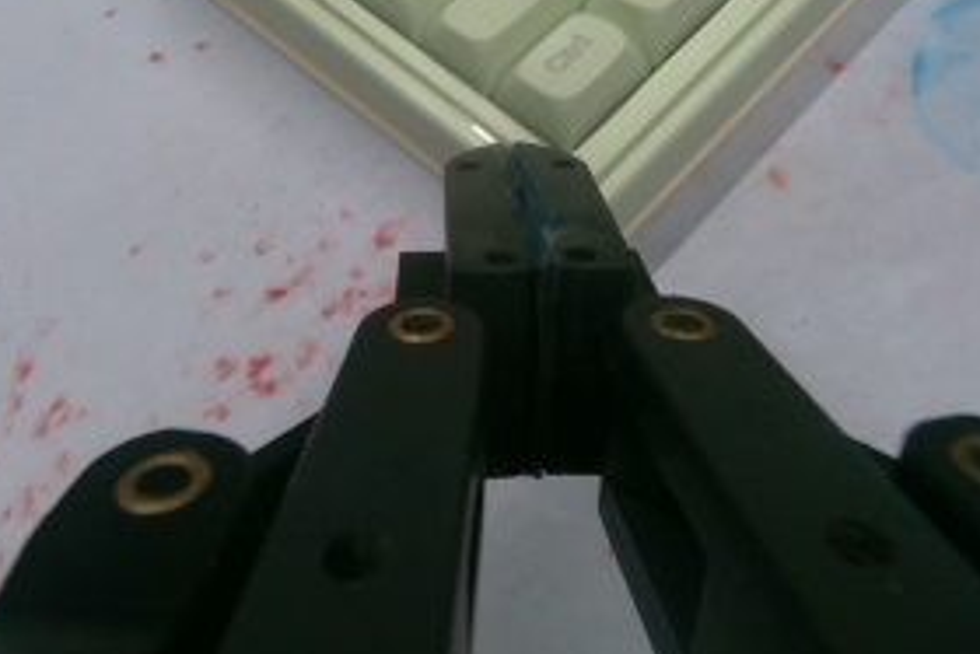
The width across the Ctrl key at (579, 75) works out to 2cm.
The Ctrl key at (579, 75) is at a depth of 13cm.
